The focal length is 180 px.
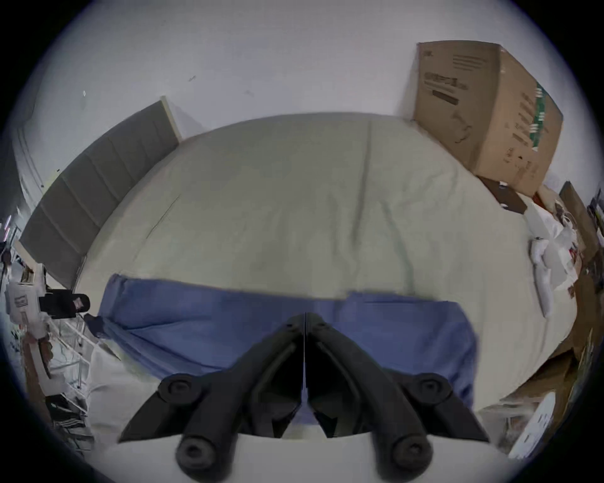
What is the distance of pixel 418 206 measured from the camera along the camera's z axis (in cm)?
30.9

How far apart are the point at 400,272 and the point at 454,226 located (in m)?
0.18

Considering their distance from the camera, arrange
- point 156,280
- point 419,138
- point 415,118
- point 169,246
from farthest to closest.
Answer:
point 415,118 → point 419,138 → point 169,246 → point 156,280

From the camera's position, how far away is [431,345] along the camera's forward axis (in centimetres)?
16.2

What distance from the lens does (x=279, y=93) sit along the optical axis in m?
0.74

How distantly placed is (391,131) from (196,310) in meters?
0.84

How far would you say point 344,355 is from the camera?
61 millimetres

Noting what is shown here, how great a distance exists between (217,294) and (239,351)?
0.09 meters

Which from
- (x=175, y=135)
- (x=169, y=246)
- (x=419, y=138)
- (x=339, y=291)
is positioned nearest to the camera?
(x=339, y=291)

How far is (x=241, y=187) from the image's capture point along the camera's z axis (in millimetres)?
404

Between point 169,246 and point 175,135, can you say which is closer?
point 169,246

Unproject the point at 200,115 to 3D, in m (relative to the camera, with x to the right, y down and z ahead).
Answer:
(-0.646, -0.802, 0.827)

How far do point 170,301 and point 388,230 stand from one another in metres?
0.39

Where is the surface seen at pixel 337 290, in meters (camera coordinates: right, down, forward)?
(0.048, 0.065, 0.231)

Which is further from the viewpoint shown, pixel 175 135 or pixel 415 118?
pixel 175 135

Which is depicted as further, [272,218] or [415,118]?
[415,118]

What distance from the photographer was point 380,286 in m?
0.23

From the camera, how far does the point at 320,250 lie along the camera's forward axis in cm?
27.2

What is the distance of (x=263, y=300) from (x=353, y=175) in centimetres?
32.7

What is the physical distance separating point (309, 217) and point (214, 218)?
20.2 centimetres

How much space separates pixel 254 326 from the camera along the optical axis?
0.21 metres

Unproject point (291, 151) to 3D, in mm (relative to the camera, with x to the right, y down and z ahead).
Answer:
(-32, -271, 494)

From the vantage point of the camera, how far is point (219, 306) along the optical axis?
23.2cm
